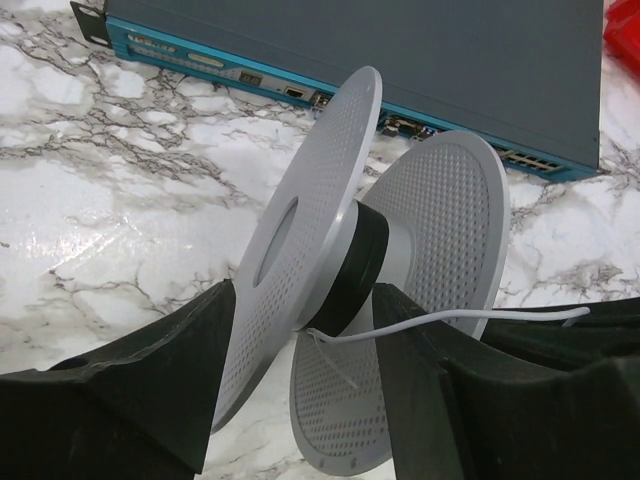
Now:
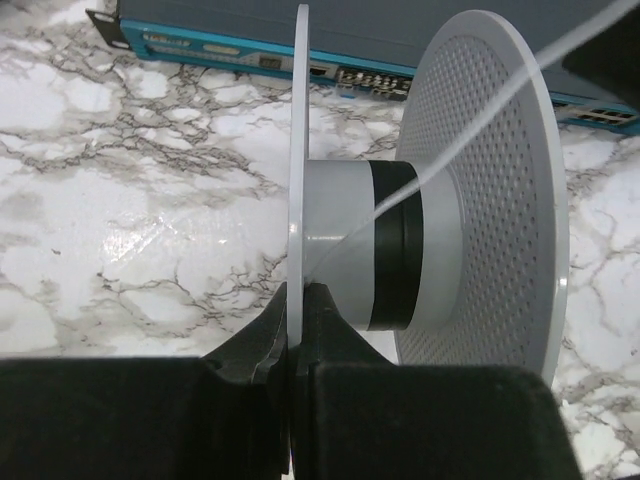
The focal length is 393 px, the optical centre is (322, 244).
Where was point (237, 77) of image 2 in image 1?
[215, 88]
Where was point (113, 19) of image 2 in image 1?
[98, 15]
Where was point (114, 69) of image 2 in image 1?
[89, 63]
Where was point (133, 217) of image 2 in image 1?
[96, 215]
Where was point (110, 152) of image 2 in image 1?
[77, 146]
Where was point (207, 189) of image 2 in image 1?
[177, 194]
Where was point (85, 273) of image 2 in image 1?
[36, 269]
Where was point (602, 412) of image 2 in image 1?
hidden
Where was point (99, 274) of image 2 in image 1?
[52, 271]
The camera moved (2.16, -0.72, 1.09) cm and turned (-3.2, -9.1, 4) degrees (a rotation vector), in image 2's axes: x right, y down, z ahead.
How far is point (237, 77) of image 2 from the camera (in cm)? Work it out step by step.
Same point in image 1: (215, 88)
Lens distortion: small
Without the rotation = (215, 88) rotated by (3.2, 9.1, -4) degrees = (267, 73)
Disparity in x = 267 - 237 = 30 px
Pixels from centre = 267 - 322 = -55 px
Depth = (focal length * move right - pixels from centre * move ahead) / disparity = (393 * 2.16 - (-55) * 1.09) / 30 = (848.88 - (-59.95)) / 30 = 908.83 / 30 = 30.3 cm
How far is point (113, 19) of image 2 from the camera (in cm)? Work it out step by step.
Same point in image 1: (98, 15)
Lens distortion: small
Without the rotation = (98, 15) rotated by (3.2, 9.1, -4) degrees = (154, 17)
Disparity in x = 154 - 113 = 41 px
Pixels from centre = 154 - 322 = -168 px
Depth = (focal length * move right - pixels from centre * move ahead) / disparity = (393 * 2.16 - (-168) * 1.09) / 41 = (848.88 - (-183.12)) / 41 = 1032 / 41 = 25.2 cm
